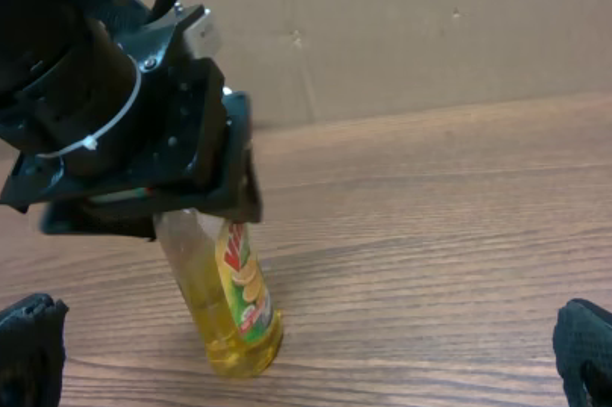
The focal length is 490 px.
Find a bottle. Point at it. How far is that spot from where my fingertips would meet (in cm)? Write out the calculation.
Where the fingertips would meet: at (320, 323), depth ≈ 9.5 cm
Bottle: at (212, 259), depth ≈ 27.4 cm
Ahead = object depth − fingertip depth = 27.4 − 9.5 = 17.9 cm
Right of the fingertips ≈ -6.0 cm
Down from the fingertips ≈ 3.0 cm
Total distance = √(ahead² + right² + down²) = √(17.9² + (-6.0)² + 3.0²) = 19.1 cm
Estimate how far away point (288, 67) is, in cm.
62.9
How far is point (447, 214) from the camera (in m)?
0.421
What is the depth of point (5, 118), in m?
0.177
